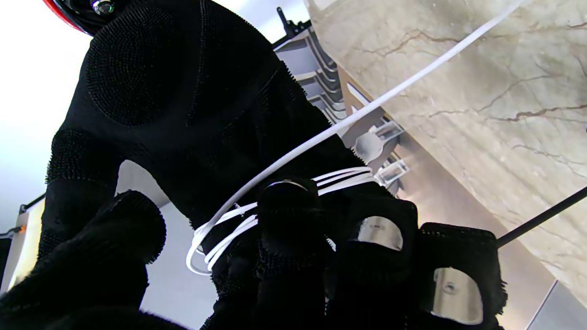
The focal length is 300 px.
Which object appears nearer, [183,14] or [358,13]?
[183,14]

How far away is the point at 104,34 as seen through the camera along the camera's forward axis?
132 millimetres

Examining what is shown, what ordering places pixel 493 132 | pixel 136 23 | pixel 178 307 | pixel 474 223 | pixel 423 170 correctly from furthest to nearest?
pixel 178 307 > pixel 423 170 > pixel 474 223 > pixel 493 132 > pixel 136 23

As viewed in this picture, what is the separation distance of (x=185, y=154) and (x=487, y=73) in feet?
0.97

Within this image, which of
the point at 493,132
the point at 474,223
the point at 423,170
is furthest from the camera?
the point at 423,170

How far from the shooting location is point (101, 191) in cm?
12.6

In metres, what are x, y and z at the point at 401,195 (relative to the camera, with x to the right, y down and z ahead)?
(0.206, 0.059, 0.566)

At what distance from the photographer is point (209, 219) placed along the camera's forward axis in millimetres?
151

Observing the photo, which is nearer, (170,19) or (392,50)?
(170,19)

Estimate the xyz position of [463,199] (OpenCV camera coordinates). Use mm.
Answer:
(287, 59, 498)

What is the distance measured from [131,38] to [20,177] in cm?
130.8

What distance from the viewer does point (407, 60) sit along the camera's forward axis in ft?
1.41

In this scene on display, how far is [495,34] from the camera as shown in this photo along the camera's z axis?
10.21 inches

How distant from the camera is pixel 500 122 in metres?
0.31

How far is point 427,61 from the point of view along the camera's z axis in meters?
0.38

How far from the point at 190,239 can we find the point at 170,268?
7.9 centimetres

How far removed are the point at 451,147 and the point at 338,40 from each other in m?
0.37

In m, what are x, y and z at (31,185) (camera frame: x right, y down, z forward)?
(-0.973, 0.079, 1.095)

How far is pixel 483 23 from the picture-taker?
0.868 feet

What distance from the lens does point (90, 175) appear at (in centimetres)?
12.4

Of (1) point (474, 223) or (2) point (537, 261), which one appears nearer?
(2) point (537, 261)

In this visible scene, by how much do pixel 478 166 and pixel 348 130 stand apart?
0.35 m

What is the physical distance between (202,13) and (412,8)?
29.6 centimetres
